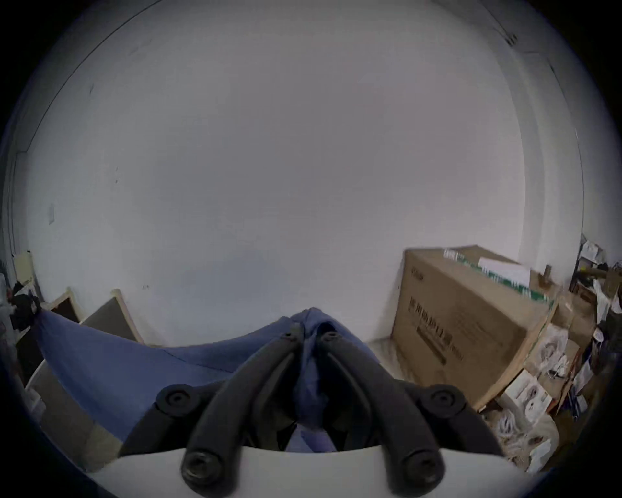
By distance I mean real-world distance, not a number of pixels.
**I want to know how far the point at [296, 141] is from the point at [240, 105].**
Just about 267 mm.

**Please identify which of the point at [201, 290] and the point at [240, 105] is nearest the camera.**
Closer: the point at [240, 105]

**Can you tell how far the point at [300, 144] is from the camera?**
Looks like 585 mm.

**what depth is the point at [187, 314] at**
Looks like 707 mm.

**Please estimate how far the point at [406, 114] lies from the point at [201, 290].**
Roughly 1148 mm.

